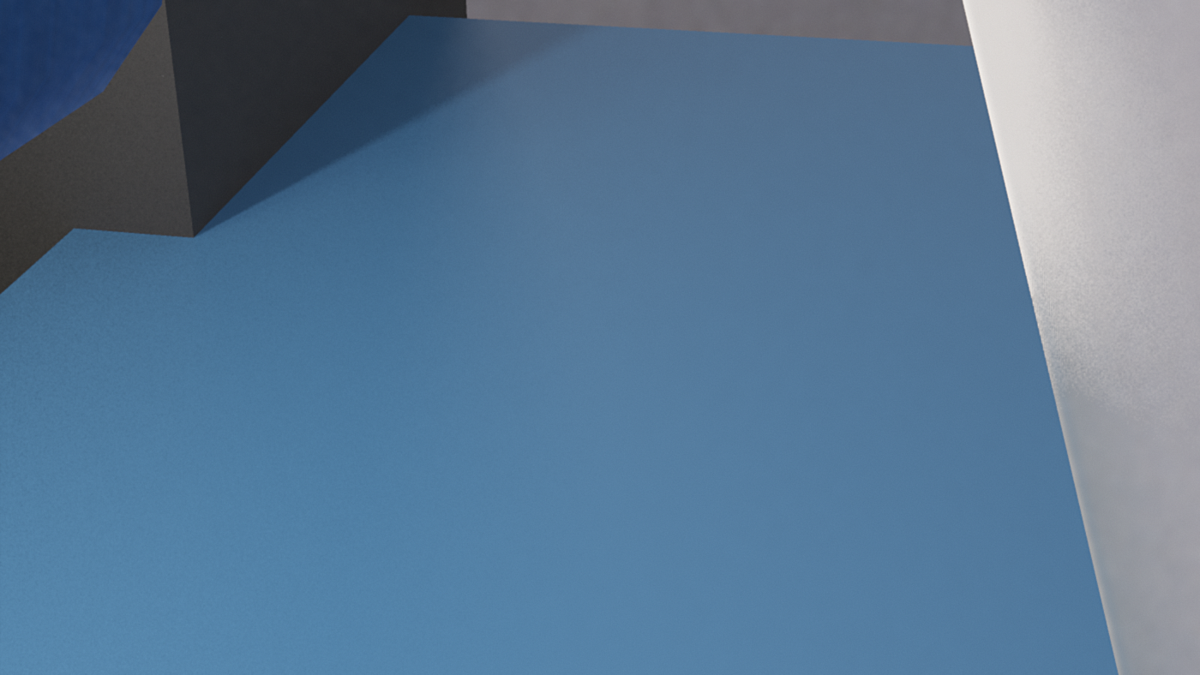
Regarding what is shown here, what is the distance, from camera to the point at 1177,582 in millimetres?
300

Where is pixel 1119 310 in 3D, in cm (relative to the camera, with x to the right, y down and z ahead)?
(7.7, -0.4, 28.2)

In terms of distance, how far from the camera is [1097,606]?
2.433 ft

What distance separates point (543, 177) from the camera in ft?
3.721

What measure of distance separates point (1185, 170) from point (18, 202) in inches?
35.84

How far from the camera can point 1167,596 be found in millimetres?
303

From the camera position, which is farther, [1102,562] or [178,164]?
[178,164]

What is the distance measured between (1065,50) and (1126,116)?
0.50 inches

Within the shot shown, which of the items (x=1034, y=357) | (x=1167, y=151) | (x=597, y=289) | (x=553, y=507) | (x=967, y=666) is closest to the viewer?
(x=1167, y=151)

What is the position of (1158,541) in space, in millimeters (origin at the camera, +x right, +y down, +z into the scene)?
(87, 32, 298)

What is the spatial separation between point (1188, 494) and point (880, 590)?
46.9 cm

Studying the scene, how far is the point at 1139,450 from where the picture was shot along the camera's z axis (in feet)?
0.958

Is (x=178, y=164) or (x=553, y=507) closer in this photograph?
(x=553, y=507)

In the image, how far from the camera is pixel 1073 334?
0.962ft

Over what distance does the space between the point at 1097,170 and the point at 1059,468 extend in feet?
1.906

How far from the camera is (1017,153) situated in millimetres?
285

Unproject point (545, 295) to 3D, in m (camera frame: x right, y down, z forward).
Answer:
(-0.028, -0.022, 0.992)

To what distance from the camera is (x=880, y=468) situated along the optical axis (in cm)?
83.5

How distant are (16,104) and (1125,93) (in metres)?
0.148

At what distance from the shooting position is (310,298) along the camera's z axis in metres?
0.993

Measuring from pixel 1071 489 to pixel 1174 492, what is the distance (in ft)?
1.771

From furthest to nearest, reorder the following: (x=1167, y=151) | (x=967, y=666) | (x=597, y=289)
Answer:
(x=597, y=289)
(x=967, y=666)
(x=1167, y=151)
